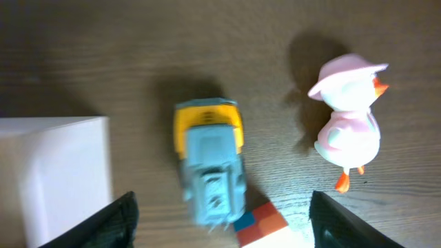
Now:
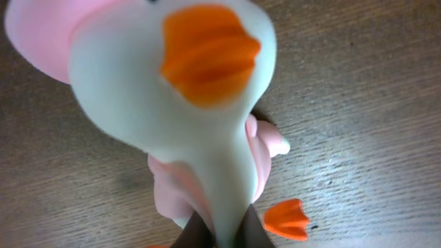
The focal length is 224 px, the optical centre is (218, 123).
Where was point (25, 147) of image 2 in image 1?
[253, 112]
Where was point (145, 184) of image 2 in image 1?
[297, 141]
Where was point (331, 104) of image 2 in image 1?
[380, 119]
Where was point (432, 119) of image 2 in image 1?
[418, 134]
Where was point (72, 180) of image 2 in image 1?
[265, 133]
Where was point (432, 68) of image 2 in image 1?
[417, 112]
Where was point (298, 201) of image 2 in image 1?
hidden
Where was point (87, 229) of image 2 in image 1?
[259, 162]
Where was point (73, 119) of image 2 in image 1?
[279, 104]
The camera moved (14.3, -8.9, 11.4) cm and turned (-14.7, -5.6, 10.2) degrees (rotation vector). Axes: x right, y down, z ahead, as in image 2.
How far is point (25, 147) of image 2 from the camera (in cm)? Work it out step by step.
In image 1: (253, 112)
Lens distortion: small
With the camera's turn undone = (253, 112) rotated by (14.7, 5.6, -10.2) degrees = (270, 43)
Shift in x = 270 − 25 = 245 px
Pixels from centre = 270 − 218 = 52 px
Depth = (focal length × move right − pixels from centre × move ahead) / shift = (224 × 14.3 − 52 × 11.4) / 245 = (3203.2 − 592.8) / 245 = 2610.4 / 245 = 10.7 cm
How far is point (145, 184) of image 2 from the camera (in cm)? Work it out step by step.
In image 1: (297, 141)
Lens distortion: small
With the camera's turn undone = (297, 141) rotated by (14.7, 5.6, -10.2) degrees = (321, 65)
Shift in x = 321 − 145 = 176 px
Pixels from centre = 321 − 218 = 103 px
Depth = (focal length × move right − pixels from centre × move ahead) / shift = (224 × 14.3 − 103 × 11.4) / 176 = (3203.2 − 1174.2) / 176 = 2029 / 176 = 11.5 cm
